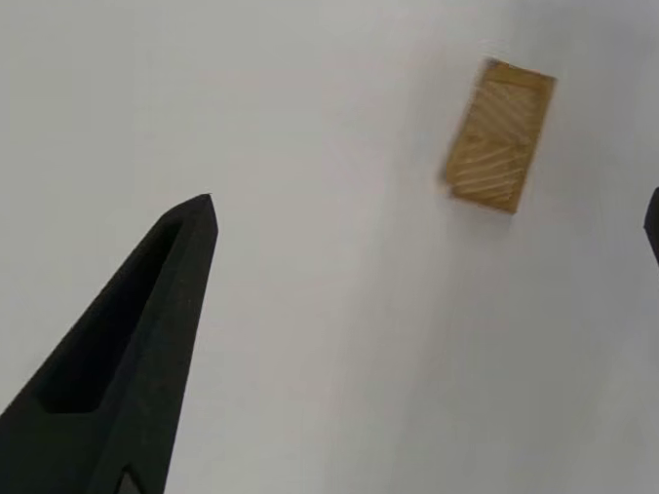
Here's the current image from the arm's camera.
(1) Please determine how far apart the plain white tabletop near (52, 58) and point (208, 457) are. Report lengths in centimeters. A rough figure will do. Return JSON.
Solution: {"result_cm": 23}
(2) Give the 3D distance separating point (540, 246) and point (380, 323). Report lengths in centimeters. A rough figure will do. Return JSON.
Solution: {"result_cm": 9}
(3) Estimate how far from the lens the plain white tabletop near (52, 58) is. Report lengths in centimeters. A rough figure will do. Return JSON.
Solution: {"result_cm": 33}
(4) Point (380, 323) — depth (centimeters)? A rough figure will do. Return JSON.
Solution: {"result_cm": 33}
